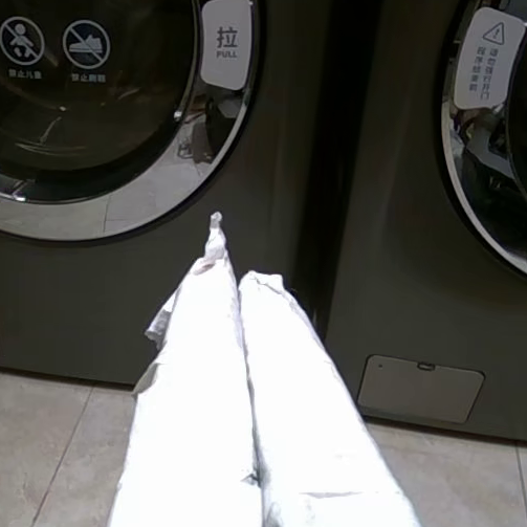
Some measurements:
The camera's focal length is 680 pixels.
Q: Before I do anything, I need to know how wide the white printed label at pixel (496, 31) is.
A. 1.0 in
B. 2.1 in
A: B
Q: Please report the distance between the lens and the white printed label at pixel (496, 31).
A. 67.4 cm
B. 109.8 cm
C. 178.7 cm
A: A
